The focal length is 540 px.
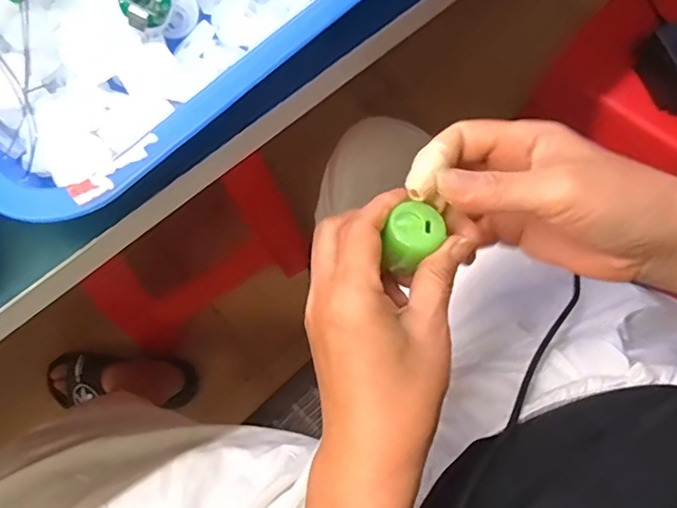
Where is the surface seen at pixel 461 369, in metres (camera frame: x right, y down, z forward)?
(0.093, 0.088, 0.412)

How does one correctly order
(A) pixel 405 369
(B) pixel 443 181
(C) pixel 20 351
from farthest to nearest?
1. (C) pixel 20 351
2. (B) pixel 443 181
3. (A) pixel 405 369

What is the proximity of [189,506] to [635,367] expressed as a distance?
0.35m

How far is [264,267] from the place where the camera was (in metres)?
1.00

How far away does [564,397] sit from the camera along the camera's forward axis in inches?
14.28

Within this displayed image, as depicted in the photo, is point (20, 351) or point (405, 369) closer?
point (405, 369)

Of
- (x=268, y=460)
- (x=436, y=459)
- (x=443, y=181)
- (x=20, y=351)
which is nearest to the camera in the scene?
(x=443, y=181)

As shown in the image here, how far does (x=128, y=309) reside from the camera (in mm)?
883

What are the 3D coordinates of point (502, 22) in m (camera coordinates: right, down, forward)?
(0.335, -0.473, 1.131)

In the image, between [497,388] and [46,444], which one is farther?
[46,444]

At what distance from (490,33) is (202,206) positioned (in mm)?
693

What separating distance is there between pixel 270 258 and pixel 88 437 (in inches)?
21.12

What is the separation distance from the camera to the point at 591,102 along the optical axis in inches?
22.60

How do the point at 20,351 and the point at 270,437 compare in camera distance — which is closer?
the point at 270,437

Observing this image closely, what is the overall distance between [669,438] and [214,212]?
806 mm

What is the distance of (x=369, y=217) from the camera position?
0.877ft

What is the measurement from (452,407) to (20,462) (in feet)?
1.29

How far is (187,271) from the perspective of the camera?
0.94m

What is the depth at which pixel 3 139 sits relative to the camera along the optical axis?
248 mm

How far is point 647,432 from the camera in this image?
0.26m

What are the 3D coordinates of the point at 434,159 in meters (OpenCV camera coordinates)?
(0.049, -0.048, 0.280)

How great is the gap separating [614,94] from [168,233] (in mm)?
679

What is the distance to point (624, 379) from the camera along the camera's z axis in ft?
1.23
